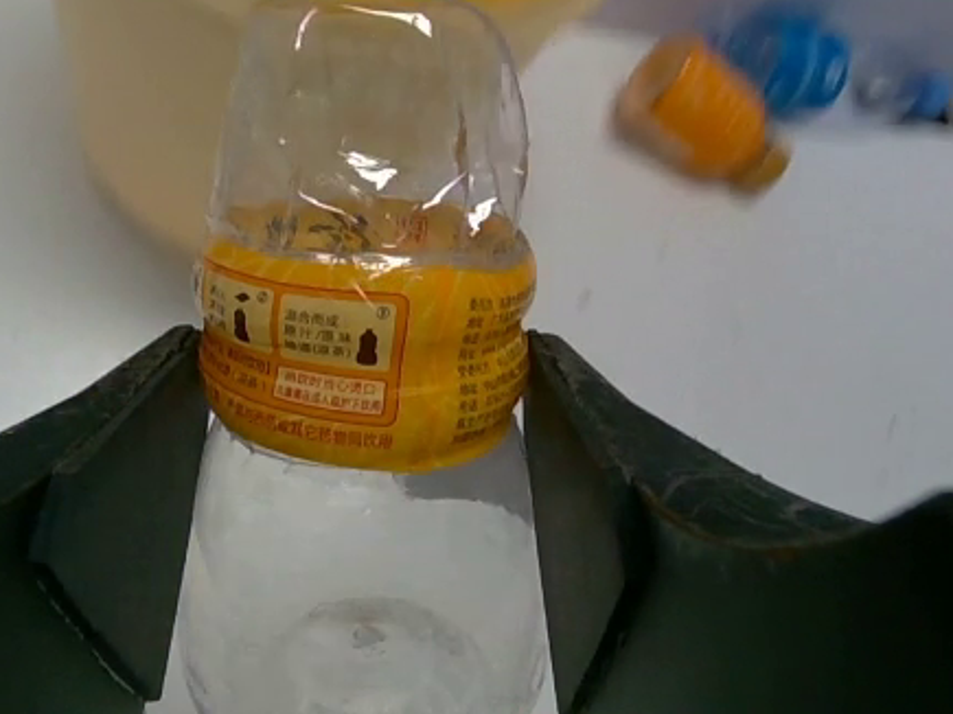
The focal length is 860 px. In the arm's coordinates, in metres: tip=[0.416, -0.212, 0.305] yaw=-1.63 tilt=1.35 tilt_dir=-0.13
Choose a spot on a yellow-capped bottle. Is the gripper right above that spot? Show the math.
Yellow-capped bottle: at (366, 182)
Spot straight below the gripper: (366, 352)
Offset right in the image: about -0.009 m
Offset up in the image: about 0.015 m
Image right, in the arm's axes = (cos(yaw), sin(yaw)) = (cos(-1.63), sin(-1.63)) = (-0.059, -0.998)
Image up, in the arm's axes = (-sin(yaw), cos(yaw)) = (0.998, -0.059)
Move = offset right * image right + offset up * image up = -0.009 * (-0.059, -0.998) + 0.015 * (0.998, -0.059) = (0.016, 0.008) m
Goal = tip + move = (0.416, -0.212) + (0.016, 0.008) = (0.432, -0.204) m
Distance to move = sqrt(0.016^2 + 0.008^2) = 0.018 m
Lined up (within 0.02 m)? 0.018 < 0.02, so yes
